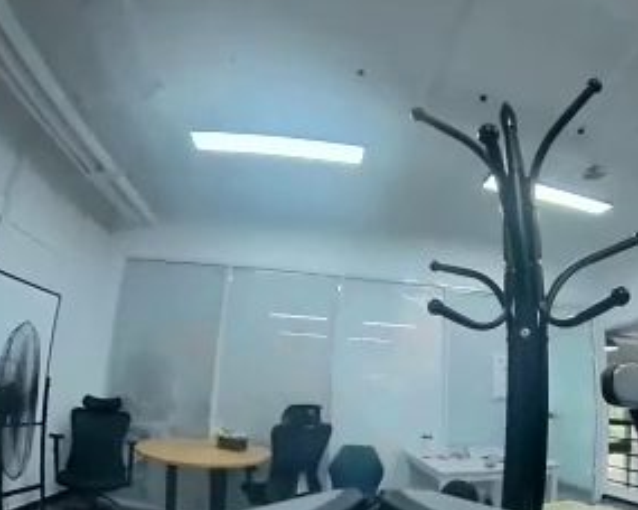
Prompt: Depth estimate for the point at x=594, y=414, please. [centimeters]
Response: It's about 280.1 cm away.

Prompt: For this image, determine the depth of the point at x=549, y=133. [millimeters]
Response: I'd say 435 mm.

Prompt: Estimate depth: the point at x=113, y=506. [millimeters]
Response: 2204 mm.

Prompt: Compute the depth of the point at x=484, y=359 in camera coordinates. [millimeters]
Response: 2920 mm, roughly.

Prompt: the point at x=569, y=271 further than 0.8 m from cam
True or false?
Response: false

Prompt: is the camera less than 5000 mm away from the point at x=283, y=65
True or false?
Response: true

